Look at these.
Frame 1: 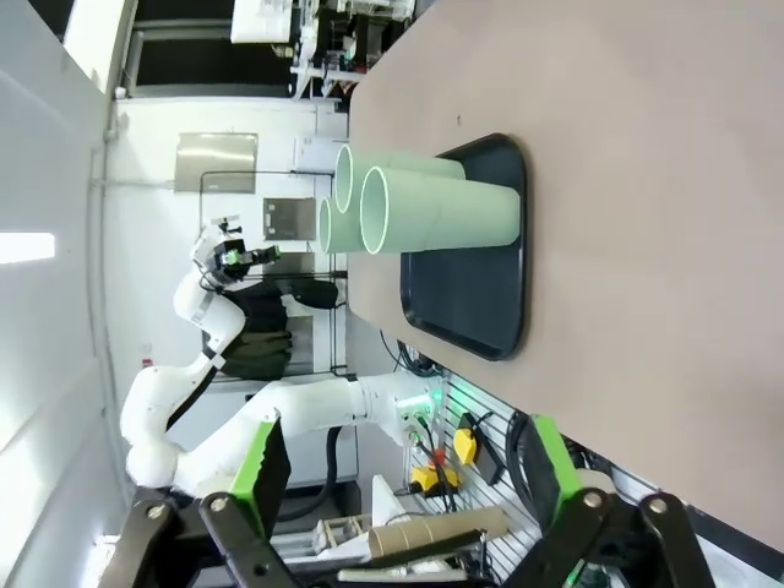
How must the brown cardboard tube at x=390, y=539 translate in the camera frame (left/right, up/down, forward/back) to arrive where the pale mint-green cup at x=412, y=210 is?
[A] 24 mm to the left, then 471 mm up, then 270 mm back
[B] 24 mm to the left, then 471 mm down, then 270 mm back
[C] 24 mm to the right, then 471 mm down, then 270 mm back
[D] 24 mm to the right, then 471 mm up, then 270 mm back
[D] 24 mm to the right, then 471 mm up, then 270 mm back
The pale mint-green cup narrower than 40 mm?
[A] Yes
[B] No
[B] No
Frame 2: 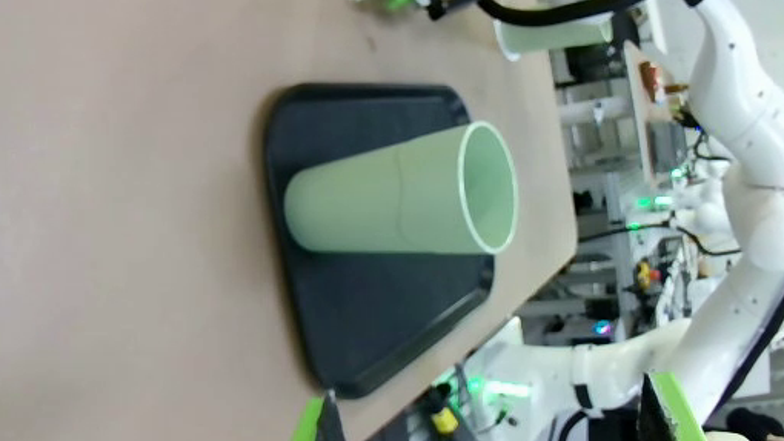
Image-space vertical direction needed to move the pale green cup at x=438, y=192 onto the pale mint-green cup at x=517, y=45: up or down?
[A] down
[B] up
[B] up
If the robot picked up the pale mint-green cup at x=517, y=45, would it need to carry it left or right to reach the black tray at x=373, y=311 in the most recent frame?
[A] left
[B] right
[A] left
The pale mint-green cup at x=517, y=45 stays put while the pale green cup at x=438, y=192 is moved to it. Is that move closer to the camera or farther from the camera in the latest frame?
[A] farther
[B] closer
[A] farther
